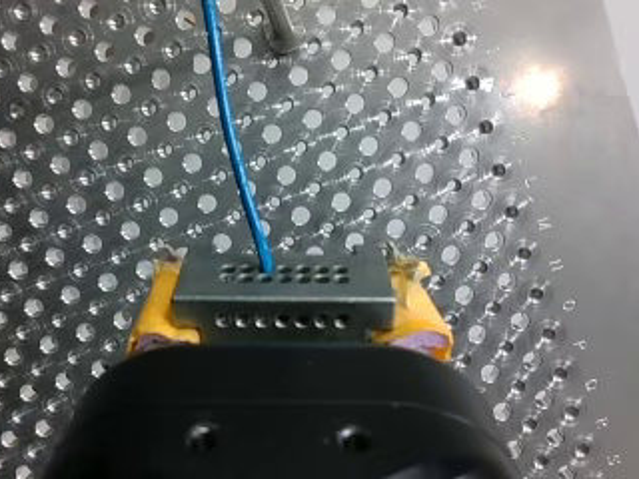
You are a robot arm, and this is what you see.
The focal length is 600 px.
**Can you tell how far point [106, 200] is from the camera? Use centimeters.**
approximately 28.2 centimeters

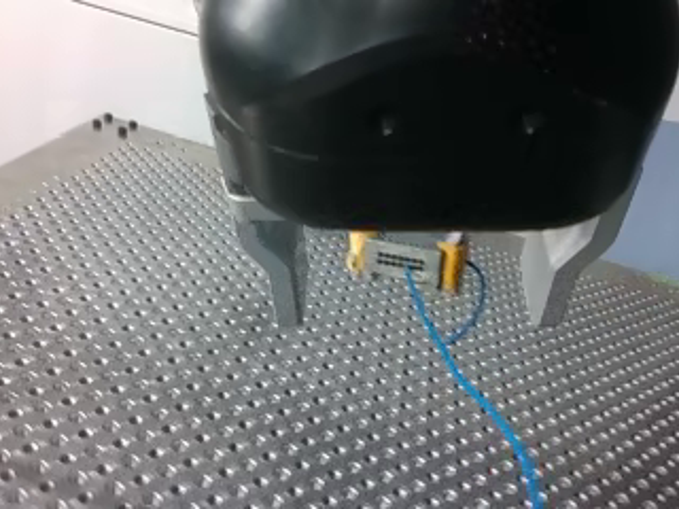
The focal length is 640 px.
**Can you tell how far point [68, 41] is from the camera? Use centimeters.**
approximately 120.1 centimeters

